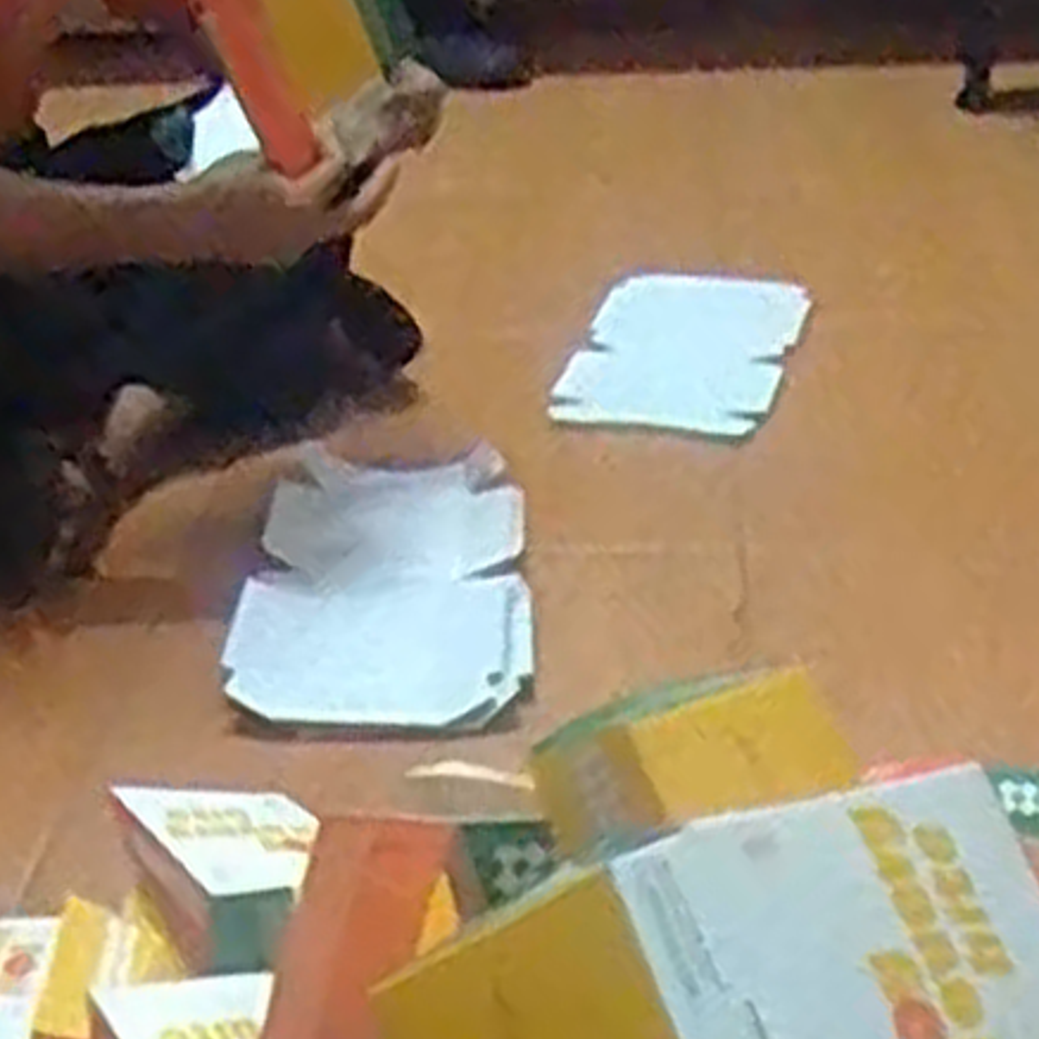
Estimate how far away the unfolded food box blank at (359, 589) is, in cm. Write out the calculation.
Edges: (219, 661), (537, 661)
Real size: about 21.5 cm
Apparent size = 537 - 219 = 318 px
Focal length: about 1860 px
Depth = focal length * real size / apparent size = 1860 * 21.5 / 318 = 125.8 cm
